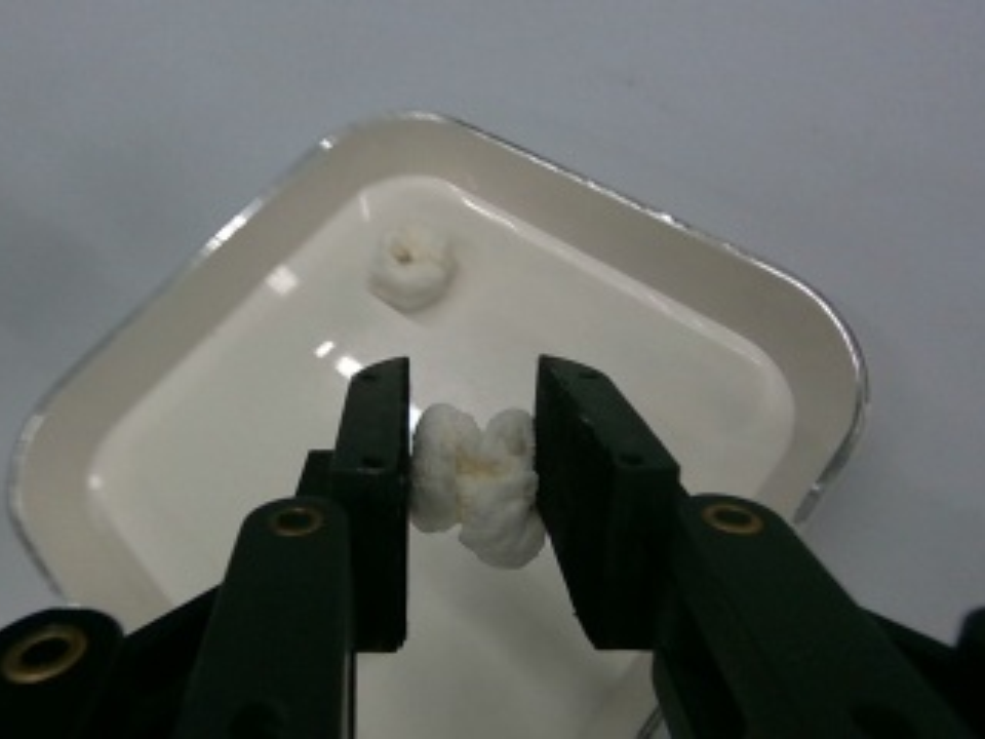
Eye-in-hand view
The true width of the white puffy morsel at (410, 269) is 0.8 inches.
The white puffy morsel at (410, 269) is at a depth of 6.6 inches.
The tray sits 6.9 inches from the camera.
